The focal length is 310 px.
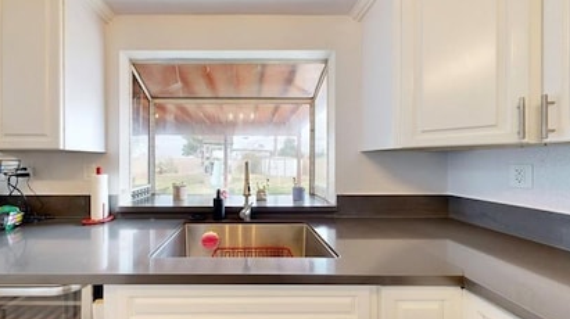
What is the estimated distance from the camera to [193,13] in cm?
177

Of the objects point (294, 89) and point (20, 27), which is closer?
point (20, 27)

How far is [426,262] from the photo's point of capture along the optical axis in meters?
1.14

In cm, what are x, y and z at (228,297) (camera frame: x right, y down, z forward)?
(-19, 44, 98)

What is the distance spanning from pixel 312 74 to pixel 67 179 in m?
1.72

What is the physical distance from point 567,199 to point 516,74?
0.55m

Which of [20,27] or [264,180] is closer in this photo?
[20,27]

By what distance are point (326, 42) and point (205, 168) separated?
118 centimetres

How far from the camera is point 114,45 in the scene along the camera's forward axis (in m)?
1.74

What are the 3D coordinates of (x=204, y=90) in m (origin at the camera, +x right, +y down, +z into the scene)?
(-0.60, -0.50, 2.18)

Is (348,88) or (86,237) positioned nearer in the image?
(86,237)

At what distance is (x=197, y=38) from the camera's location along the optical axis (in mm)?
1801

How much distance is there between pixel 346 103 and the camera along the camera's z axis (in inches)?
75.2

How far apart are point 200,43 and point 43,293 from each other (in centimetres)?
147

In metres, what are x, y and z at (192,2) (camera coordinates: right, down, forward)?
(-0.53, -0.87, 1.65)

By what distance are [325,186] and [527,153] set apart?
1.01 meters

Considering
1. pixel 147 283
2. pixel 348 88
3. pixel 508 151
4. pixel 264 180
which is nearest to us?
pixel 147 283

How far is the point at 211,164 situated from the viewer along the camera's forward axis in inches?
88.5

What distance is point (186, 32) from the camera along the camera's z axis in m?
1.80

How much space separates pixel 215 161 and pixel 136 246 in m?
1.10

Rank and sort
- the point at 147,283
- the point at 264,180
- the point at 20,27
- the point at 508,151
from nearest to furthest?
the point at 147,283 < the point at 20,27 < the point at 508,151 < the point at 264,180

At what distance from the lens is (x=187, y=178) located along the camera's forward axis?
2.22 meters

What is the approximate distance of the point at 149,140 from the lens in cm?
218
